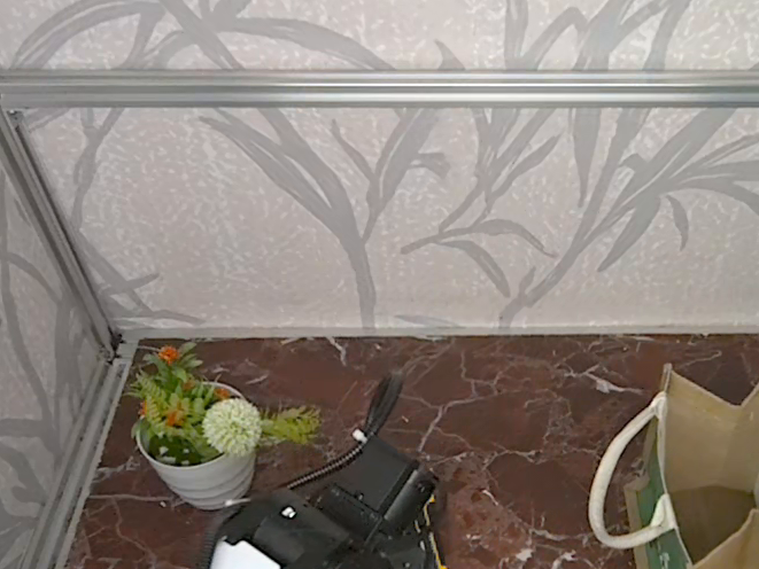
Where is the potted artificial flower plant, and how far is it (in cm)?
(199, 438), 93.4 cm
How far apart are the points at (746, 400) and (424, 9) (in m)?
0.54
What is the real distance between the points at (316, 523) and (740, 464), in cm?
52.2
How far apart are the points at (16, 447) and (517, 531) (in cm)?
63.4
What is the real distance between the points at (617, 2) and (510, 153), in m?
0.22
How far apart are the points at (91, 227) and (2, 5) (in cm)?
29.3
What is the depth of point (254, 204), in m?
1.10
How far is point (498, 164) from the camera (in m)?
1.07
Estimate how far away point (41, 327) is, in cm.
111.5
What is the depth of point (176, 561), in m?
1.00
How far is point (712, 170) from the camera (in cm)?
107.2
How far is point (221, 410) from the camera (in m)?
0.94
